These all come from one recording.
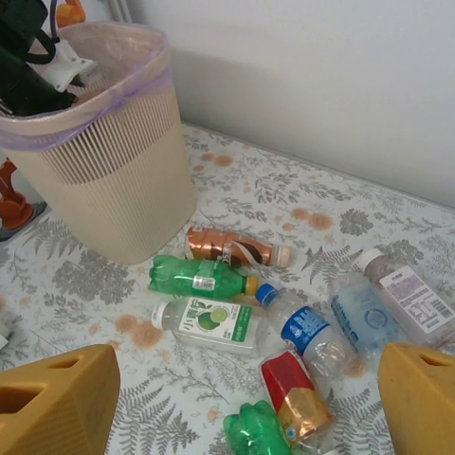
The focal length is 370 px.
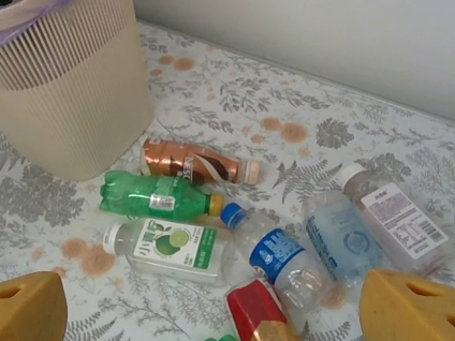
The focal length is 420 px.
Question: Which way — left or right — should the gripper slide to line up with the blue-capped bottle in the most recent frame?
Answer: Right

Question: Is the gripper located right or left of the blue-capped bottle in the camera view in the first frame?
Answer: Left

